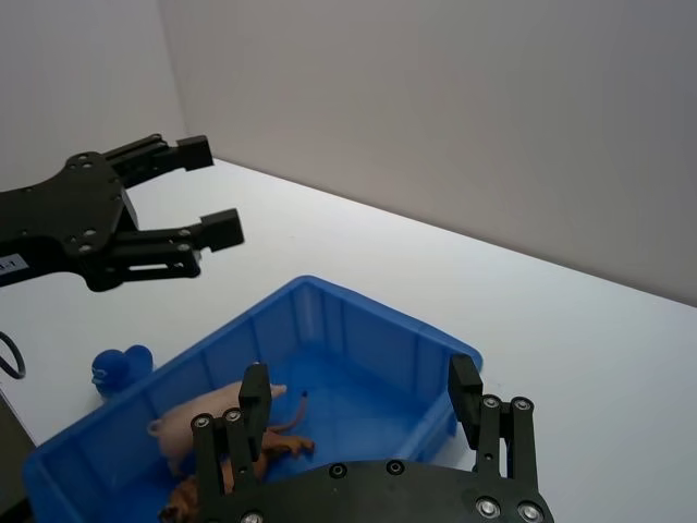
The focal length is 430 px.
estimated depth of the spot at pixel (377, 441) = 323 mm
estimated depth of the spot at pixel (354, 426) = 335 mm
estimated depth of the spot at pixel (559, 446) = 317 mm
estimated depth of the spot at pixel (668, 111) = 386 mm
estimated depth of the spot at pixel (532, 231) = 525 mm
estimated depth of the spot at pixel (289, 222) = 631 mm
